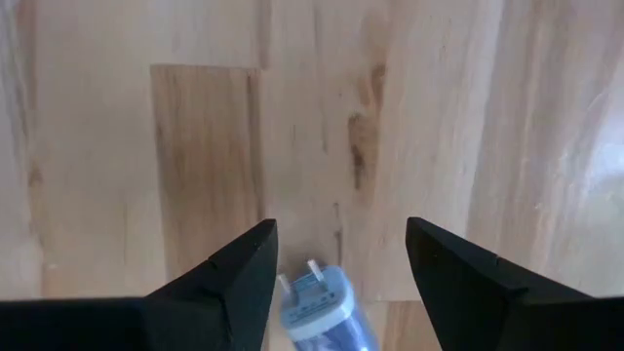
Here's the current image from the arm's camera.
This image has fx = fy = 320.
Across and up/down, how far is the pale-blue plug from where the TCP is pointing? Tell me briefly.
Adjust 0.9 cm left and 2.9 cm down.
